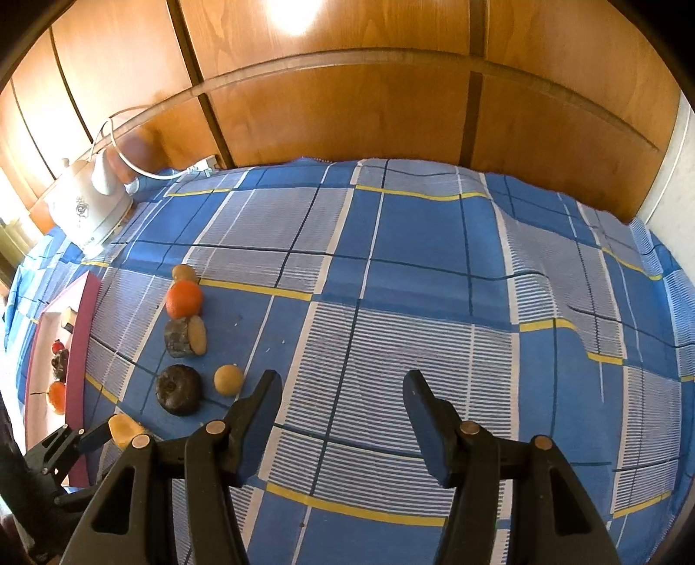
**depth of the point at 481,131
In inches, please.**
~11 in

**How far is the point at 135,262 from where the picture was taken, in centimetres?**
~28 cm

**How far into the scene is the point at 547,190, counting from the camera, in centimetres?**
~28 cm

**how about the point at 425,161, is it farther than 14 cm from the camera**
yes

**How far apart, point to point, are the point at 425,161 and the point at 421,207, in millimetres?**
~106 mm

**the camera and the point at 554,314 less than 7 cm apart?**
no

